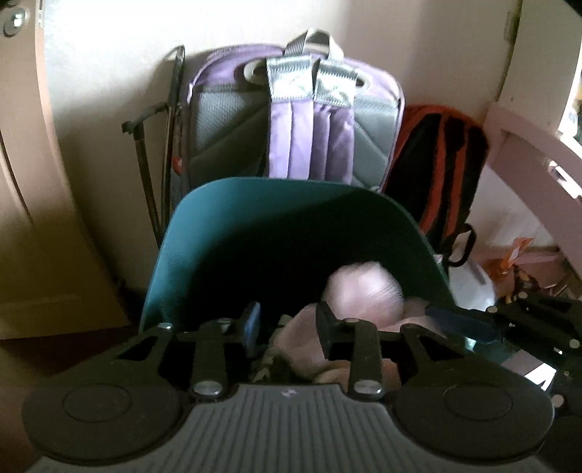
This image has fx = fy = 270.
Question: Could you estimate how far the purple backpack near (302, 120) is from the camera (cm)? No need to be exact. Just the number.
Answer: 29

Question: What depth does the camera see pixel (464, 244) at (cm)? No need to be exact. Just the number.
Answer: 60

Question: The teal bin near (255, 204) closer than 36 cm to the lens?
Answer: yep

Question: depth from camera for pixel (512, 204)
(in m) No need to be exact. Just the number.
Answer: 0.72

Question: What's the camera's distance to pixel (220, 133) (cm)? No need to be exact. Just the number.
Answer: 30

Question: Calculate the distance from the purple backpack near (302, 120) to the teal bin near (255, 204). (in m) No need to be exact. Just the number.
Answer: 0.11

